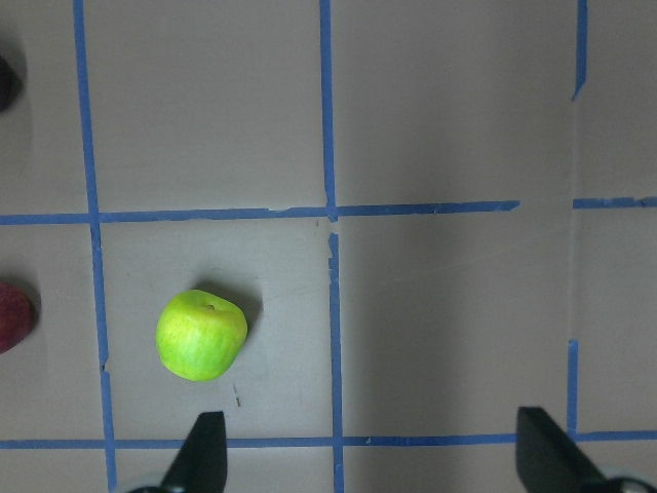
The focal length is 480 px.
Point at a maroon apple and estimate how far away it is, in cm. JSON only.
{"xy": [16, 320], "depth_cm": 45.6}
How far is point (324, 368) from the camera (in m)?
0.49
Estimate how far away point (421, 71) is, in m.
0.46
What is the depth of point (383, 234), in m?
0.47
